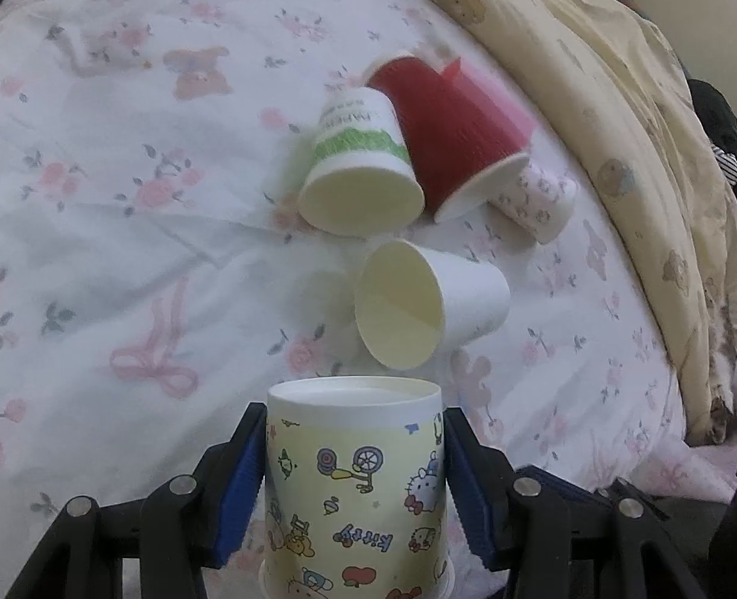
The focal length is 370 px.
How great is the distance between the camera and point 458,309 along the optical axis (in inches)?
7.19

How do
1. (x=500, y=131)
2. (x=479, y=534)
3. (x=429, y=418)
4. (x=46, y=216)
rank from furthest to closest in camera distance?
(x=500, y=131) > (x=46, y=216) > (x=429, y=418) > (x=479, y=534)

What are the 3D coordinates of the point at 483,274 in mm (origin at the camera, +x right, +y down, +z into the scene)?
(68, -15, 212)

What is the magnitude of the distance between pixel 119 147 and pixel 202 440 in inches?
7.21

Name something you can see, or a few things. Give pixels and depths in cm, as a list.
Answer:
- plain white cup [430,304]: 18.0 cm
- yellow cartoon-print paper cup [356,507]: 7.8 cm
- pink-patterned cup [539,199]: 28.0 cm
- beige blanket [623,84]: 45.8 cm
- red cup [449,139]: 22.7 cm
- green-banded cup [361,172]: 18.6 cm

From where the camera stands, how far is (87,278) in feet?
0.52

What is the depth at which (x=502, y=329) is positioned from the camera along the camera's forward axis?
0.933 feet

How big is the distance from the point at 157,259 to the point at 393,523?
0.577ft

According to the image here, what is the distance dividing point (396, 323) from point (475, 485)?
134 millimetres

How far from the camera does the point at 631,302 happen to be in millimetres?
384

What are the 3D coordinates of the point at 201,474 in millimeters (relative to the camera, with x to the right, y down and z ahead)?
(-39, 41, 74)

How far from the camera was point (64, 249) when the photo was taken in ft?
0.50

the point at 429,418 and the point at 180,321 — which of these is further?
the point at 180,321

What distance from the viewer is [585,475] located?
27.9cm

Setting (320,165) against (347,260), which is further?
(347,260)

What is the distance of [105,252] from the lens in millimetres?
165

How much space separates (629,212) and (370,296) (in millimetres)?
379

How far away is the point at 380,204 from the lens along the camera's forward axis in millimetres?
211
